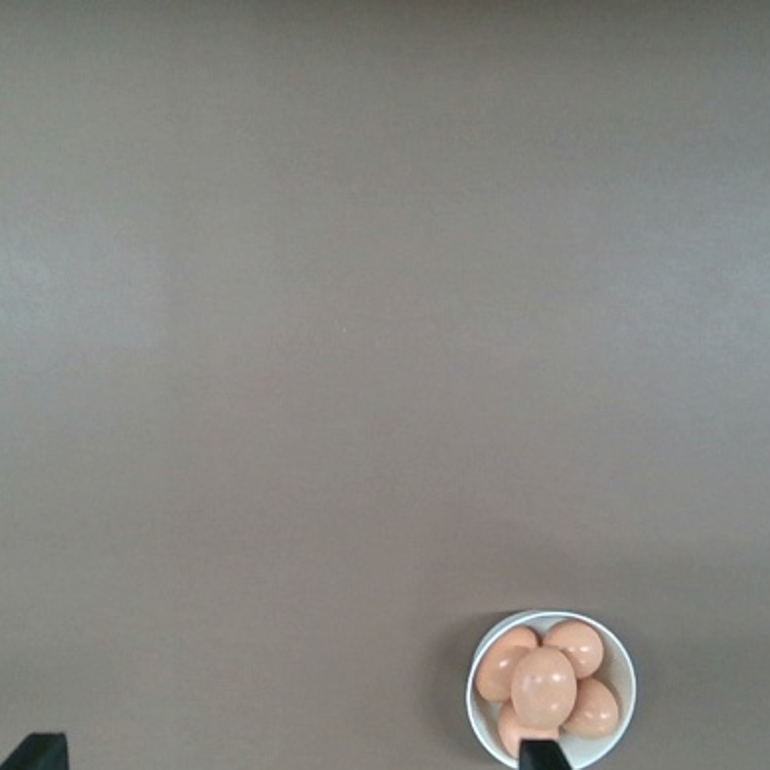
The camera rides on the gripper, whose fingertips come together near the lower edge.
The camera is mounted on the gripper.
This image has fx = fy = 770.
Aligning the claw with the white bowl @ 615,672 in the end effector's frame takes 0.204 meters to the right and 0.124 meters down.
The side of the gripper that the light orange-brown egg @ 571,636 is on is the right.
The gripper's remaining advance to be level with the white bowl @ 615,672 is 0.367 meters.
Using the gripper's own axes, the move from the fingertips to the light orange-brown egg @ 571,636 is 0.168 meters to the right, 0.093 meters down and 0.357 meters forward.
